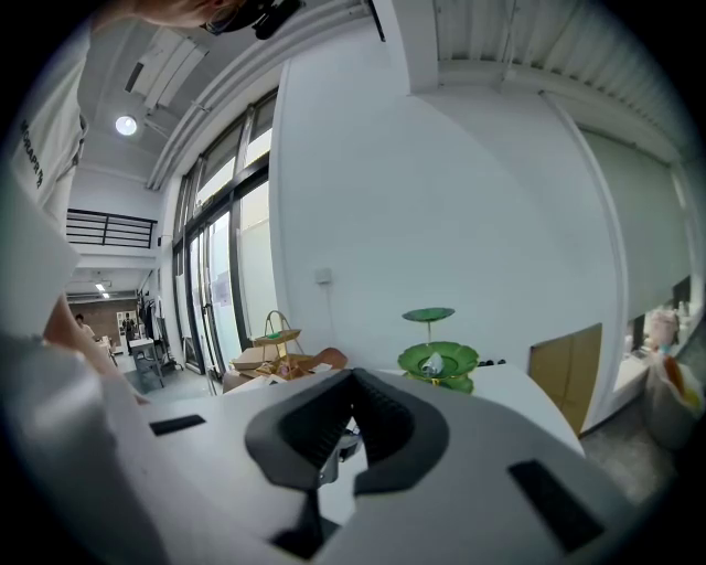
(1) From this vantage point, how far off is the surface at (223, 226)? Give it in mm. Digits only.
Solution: 1810
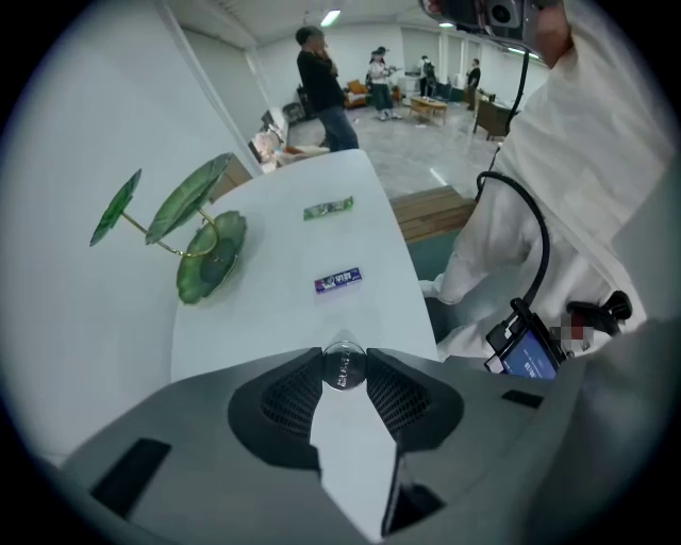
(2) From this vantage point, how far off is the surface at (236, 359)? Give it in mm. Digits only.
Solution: 243
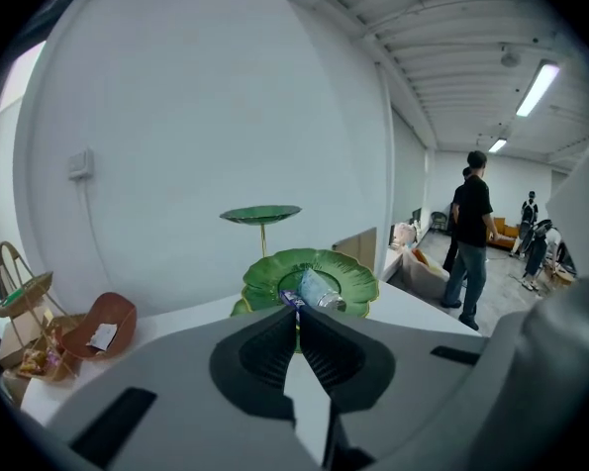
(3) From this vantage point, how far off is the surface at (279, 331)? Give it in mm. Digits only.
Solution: 86
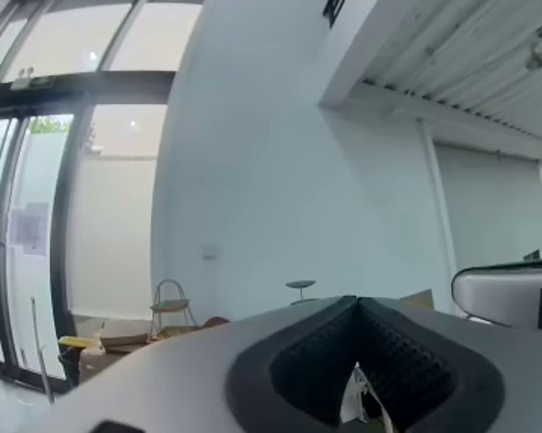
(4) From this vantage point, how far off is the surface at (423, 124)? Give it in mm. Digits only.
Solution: 1876
